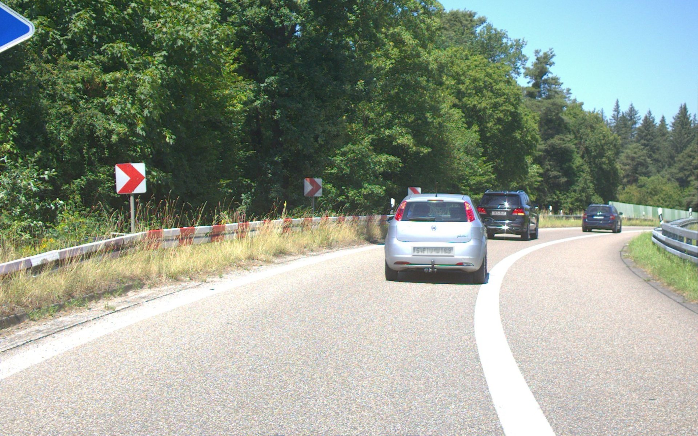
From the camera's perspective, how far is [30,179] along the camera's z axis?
2081cm

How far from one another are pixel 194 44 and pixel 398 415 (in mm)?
20085

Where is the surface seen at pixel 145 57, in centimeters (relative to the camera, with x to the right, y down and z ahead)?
(-419, -323, 2591)

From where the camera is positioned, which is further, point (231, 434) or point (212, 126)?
point (212, 126)

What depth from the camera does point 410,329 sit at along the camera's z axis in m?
13.1

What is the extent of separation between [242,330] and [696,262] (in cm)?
1387

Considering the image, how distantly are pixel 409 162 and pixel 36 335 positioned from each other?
189ft

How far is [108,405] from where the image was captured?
27.1 ft

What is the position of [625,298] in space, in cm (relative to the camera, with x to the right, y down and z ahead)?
(407, 122, 1815)

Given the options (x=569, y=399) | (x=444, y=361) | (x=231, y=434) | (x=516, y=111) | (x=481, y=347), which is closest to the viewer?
(x=231, y=434)

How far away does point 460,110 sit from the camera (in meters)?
69.7

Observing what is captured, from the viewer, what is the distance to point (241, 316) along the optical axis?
13.8 m

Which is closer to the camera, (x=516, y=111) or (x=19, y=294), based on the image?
(x=19, y=294)

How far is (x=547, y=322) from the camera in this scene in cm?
1435

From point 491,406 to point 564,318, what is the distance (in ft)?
21.2

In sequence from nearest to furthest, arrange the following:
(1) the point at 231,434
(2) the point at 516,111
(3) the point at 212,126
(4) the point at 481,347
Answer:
(1) the point at 231,434 → (4) the point at 481,347 → (3) the point at 212,126 → (2) the point at 516,111

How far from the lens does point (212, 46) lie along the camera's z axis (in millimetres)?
26924

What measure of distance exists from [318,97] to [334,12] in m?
2.49

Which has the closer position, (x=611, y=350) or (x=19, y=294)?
(x=611, y=350)

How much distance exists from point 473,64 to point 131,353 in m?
69.7

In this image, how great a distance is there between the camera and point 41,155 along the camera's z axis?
22846 mm

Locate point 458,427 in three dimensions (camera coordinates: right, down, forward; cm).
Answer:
(70, 133, 783)

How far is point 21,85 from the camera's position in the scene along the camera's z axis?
22.5 meters
